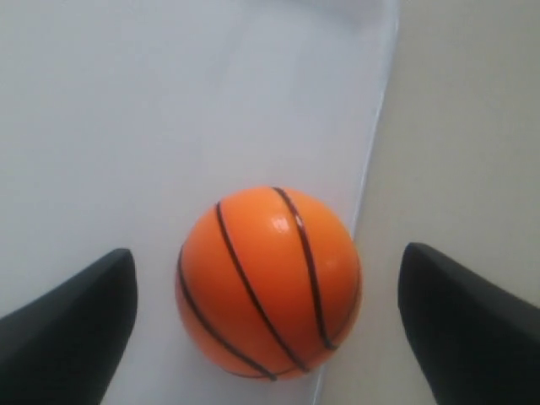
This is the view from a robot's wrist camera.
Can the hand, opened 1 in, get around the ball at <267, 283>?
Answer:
nope
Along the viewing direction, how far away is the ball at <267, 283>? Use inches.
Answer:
Roughly 4.1 in from the viewpoint.
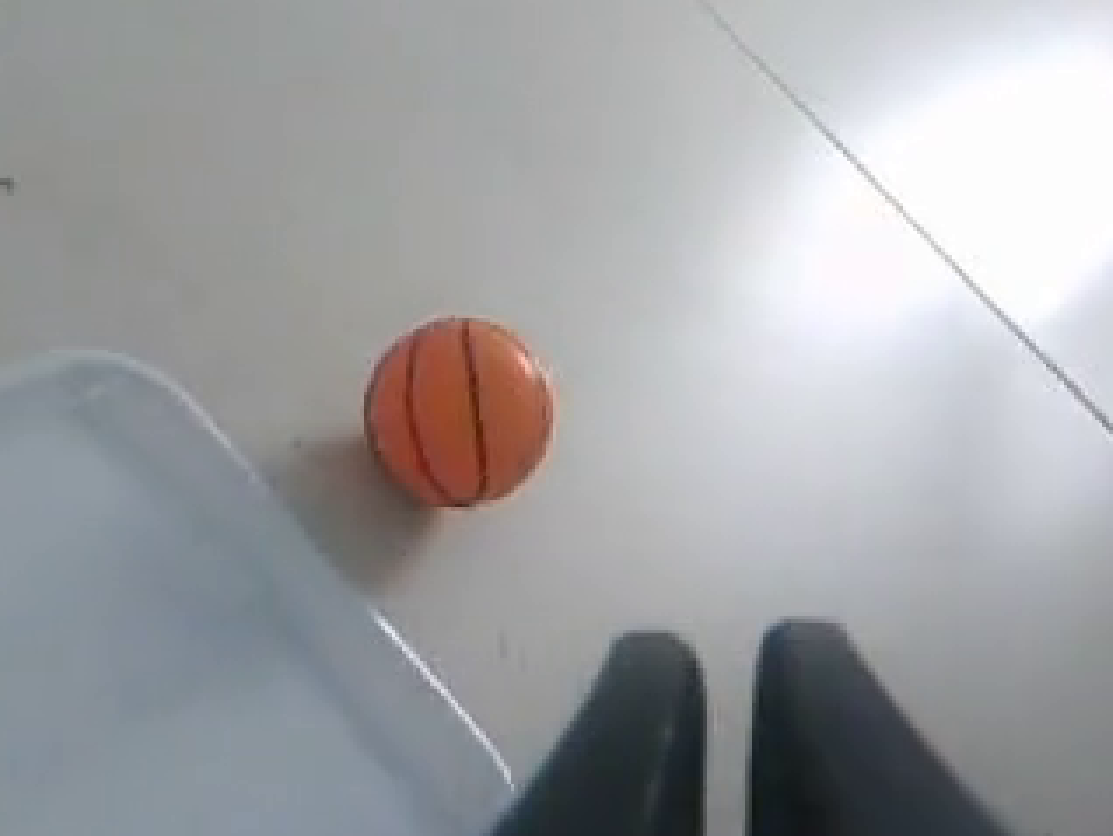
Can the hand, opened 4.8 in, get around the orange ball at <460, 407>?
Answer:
yep
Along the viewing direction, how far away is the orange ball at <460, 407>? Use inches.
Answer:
Roughly 20.3 in from the viewpoint.
